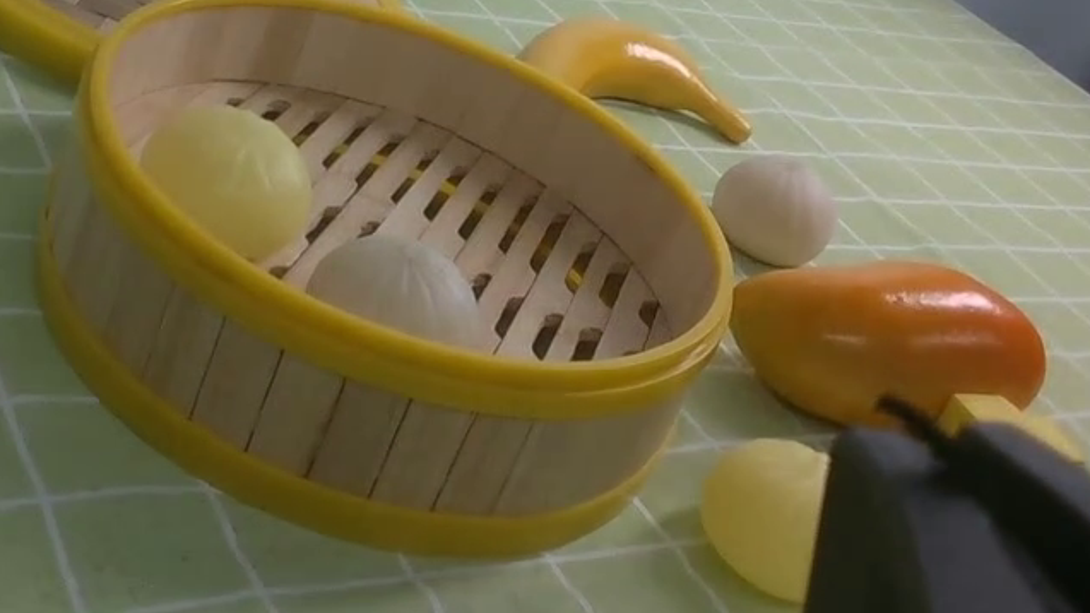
the basket @ [428, 447] est. width: 194 millimeters
